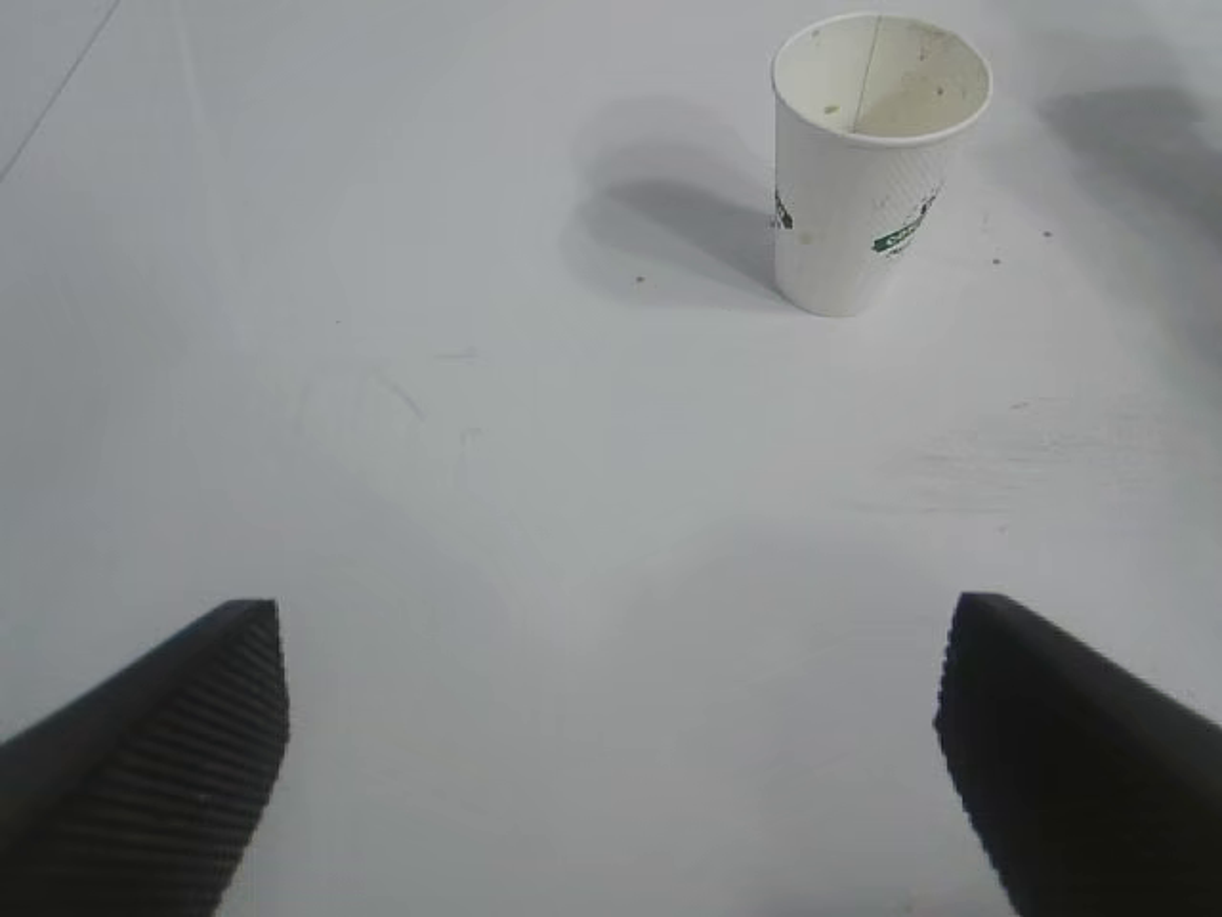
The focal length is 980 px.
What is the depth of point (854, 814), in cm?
35.9
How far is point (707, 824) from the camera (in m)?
0.36
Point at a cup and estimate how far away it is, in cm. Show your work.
Pixel: (881, 94)
Edge pixels: (777, 116), (933, 201)
Size in the image = √((933 - 777)² + (201 - 116)²) = 178 px
Actual size ≈ 8.0 cm
Depth = focal length × actual size / size in the image = 980 × 8.0 / 178 = 44.0 cm
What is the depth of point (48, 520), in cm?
42.7
